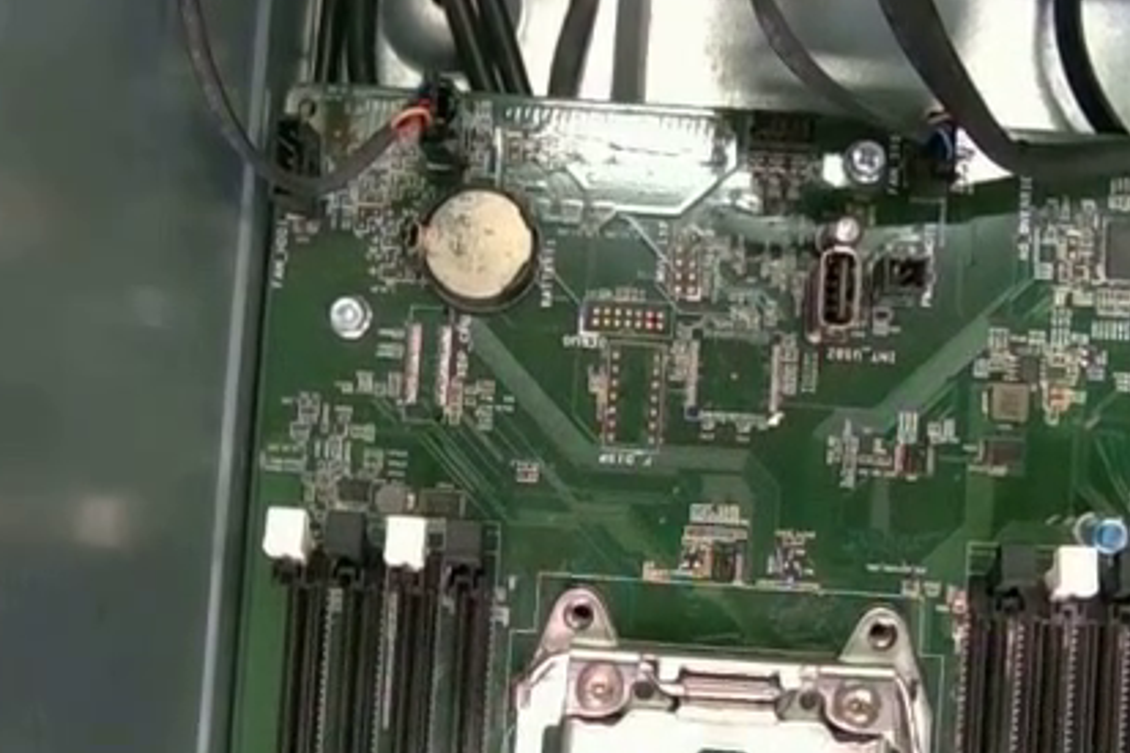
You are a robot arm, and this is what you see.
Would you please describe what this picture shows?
The picture shows a close view of a green circuit board inside a metal case, with a round battery, memory slots, a processor socket, small connectors and dark cables along the top.

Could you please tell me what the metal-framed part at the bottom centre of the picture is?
It is a CPU socket with a metal retention bracket.

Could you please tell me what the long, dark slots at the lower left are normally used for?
They are normally used to hold memory modules (RAM) for the computer.

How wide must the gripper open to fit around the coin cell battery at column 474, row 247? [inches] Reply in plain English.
For the coin cell battery at column 474, row 247, the width is 0.9 inches.

